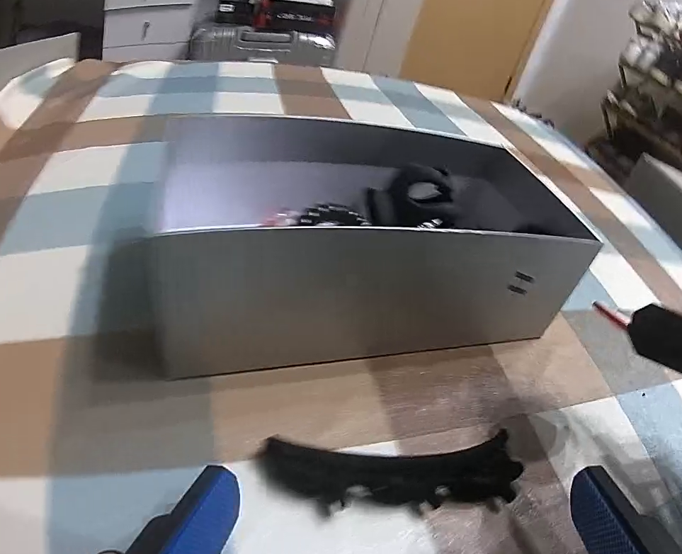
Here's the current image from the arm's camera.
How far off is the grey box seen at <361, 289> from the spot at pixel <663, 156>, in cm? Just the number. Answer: 168.8
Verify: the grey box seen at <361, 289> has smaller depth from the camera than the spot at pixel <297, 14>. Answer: Yes
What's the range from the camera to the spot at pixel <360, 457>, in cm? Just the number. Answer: 12.8
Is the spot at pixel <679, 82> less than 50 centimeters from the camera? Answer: No
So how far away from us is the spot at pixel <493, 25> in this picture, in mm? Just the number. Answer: 1965
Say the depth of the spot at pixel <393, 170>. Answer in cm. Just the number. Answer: 22.9
